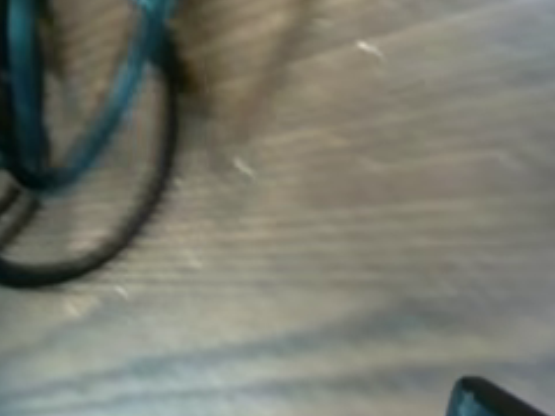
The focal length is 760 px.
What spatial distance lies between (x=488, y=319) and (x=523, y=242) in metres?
0.016

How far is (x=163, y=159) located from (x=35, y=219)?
0.245 feet

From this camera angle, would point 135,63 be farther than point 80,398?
No

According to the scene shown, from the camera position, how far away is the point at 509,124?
0.415 feet

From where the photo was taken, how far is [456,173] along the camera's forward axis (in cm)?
13.5

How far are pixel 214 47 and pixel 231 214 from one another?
39mm

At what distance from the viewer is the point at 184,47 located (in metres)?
0.169

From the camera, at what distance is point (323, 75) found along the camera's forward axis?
14.7 cm

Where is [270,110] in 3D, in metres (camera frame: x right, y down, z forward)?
(-0.002, -0.020, 0.158)

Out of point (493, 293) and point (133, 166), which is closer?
point (493, 293)

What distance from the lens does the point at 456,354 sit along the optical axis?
0.148 metres

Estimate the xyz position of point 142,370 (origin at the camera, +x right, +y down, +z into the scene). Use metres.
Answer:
(-0.040, 0.047, 0.222)

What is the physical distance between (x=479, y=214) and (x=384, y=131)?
0.85 inches

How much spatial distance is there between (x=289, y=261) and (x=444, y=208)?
0.134ft

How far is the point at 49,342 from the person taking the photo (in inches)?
10.16

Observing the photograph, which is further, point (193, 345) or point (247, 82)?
point (193, 345)

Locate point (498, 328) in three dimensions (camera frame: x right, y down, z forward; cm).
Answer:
(3.6, 2.0, 14.0)

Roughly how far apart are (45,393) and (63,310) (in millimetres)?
47

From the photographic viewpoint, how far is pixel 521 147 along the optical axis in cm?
12.7

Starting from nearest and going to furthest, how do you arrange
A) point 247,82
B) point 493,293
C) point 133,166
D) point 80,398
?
point 493,293
point 247,82
point 133,166
point 80,398

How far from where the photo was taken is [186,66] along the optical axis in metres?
0.170

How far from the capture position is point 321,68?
14.6 centimetres

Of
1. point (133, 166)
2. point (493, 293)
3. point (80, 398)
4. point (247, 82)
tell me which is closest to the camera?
point (493, 293)
